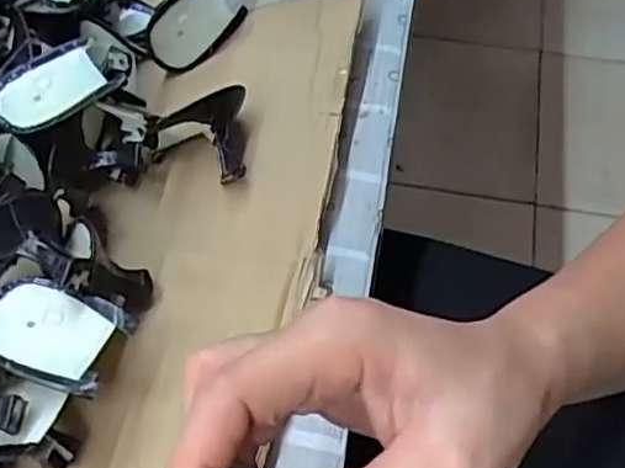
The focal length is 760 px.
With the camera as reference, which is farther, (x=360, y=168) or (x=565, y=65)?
(x=565, y=65)

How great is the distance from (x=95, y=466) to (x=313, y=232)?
0.534 ft

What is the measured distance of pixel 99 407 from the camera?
38.0 centimetres

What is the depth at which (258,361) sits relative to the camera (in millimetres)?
225

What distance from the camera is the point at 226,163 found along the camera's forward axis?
433 mm

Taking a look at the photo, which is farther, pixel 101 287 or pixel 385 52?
pixel 385 52

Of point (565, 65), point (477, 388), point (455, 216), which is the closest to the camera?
point (477, 388)

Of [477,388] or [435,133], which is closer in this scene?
[477,388]

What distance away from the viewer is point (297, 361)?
0.226 metres

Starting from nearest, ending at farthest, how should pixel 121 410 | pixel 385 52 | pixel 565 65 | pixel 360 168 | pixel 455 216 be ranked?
pixel 121 410 → pixel 360 168 → pixel 385 52 → pixel 455 216 → pixel 565 65

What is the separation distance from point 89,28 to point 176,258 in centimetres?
16.8

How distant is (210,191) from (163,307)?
7.7cm

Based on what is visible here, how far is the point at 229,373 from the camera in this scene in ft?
0.728

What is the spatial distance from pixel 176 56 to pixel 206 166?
89 mm

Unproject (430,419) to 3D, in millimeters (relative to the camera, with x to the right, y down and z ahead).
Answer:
(35, 54, 227)

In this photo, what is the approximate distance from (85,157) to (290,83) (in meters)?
0.137

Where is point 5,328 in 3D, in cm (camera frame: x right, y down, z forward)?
(-13.9, 4.2, 34.5)

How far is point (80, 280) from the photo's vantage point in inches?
13.82

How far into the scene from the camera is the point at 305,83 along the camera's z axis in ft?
1.572

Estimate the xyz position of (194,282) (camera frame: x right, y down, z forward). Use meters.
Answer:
(-0.065, 0.026, 0.416)

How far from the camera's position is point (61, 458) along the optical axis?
1.165 feet

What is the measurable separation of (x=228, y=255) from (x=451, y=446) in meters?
0.227

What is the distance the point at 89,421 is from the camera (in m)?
0.376
